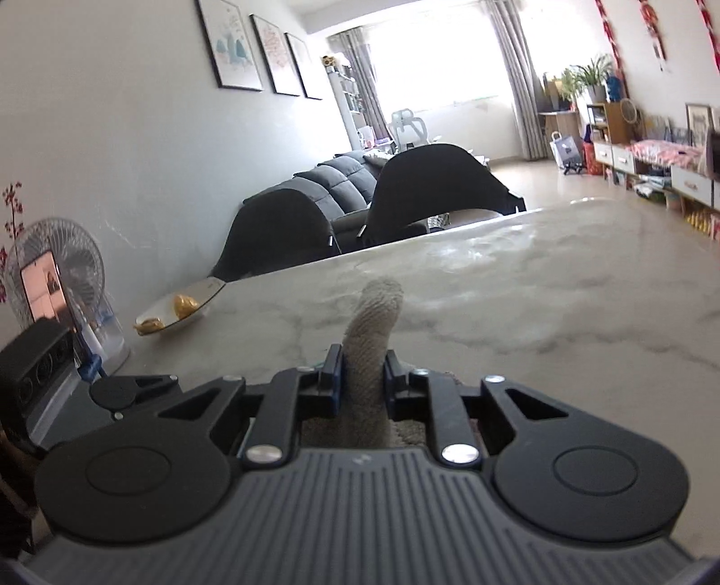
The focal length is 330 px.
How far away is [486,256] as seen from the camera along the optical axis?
0.364 meters

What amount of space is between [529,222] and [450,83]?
168.45 inches

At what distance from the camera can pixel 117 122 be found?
2.452ft

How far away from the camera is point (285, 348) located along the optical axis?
324 mm

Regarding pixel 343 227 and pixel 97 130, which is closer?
pixel 97 130

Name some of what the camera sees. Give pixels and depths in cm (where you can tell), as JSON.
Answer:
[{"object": "cloth", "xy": [374, 324], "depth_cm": 11.3}, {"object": "shallow dish", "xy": [180, 308], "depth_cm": 42.5}, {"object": "small fan", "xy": [81, 258], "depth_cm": 36.0}, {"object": "phone", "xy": [43, 293]}]

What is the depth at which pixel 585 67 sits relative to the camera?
2161 millimetres

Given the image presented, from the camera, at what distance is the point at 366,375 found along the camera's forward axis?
0.108 m

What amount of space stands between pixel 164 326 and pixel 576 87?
372.2 centimetres

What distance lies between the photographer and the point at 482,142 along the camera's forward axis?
4.061 metres

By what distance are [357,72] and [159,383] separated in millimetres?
4502

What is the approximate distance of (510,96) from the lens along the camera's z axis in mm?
3629

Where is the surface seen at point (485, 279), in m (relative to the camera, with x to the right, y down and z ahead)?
(0.124, 0.001, 0.320)

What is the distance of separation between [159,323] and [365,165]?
2797 millimetres

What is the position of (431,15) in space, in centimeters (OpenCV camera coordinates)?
(90.3, -347.1, 330.5)

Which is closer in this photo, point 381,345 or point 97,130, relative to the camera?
point 381,345

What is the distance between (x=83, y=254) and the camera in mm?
363

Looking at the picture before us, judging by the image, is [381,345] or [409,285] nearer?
[381,345]
